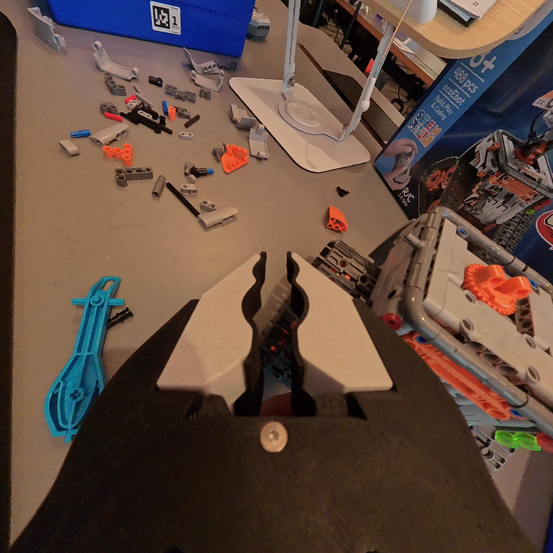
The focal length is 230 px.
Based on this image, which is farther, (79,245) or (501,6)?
(501,6)

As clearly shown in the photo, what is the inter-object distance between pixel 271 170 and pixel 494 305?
0.858 ft

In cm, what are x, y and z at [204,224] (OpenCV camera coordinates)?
(-6.8, -4.9, 21.8)

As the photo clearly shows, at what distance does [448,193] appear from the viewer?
0.951 feet

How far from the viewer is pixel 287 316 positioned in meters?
0.146

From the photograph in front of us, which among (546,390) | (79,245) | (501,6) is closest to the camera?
(546,390)

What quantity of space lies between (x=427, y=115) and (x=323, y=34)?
24.82 inches

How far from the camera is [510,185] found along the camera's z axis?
24.0 cm

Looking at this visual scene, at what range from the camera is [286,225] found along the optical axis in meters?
0.258

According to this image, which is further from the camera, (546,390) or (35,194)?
(35,194)

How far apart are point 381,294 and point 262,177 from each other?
0.730 feet

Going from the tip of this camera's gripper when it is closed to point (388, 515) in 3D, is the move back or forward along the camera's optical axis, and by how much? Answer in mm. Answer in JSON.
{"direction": "back", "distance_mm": 113}

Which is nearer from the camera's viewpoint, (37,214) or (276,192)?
(37,214)

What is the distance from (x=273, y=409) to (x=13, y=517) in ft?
0.438

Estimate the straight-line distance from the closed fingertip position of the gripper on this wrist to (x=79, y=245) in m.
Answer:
0.153

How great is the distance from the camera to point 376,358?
0.234 feet

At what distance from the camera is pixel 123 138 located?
243 mm

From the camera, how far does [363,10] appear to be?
1764 millimetres

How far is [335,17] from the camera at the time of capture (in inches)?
74.89

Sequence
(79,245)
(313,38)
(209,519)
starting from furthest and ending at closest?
(313,38) > (79,245) > (209,519)

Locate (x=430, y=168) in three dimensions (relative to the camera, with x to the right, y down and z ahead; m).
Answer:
(0.203, -0.143, 0.307)

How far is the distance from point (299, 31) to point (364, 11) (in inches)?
72.95

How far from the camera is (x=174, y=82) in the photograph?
1.060 feet

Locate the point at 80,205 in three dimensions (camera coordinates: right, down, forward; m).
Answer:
(-0.162, -0.059, 0.192)

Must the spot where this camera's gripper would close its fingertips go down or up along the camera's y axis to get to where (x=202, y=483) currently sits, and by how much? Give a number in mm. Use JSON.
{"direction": "down", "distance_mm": 53}

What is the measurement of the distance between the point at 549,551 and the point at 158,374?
1.018 feet

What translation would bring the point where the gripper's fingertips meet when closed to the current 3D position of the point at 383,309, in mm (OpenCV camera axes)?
(48, 30, -47)
